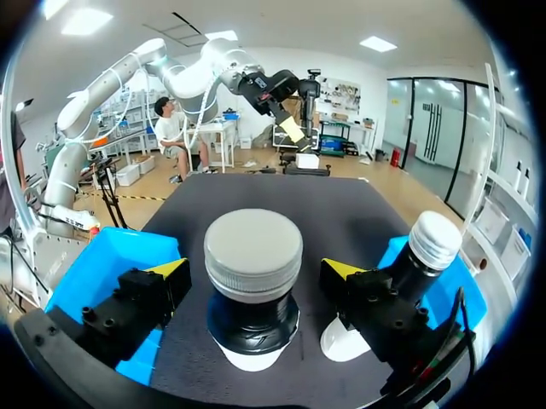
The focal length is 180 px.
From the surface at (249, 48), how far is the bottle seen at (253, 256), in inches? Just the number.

186.0

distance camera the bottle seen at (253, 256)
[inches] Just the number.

2.3

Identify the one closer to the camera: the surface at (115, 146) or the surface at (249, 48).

surface at (249, 48)

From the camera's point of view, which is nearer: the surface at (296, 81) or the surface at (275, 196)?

surface at (296, 81)

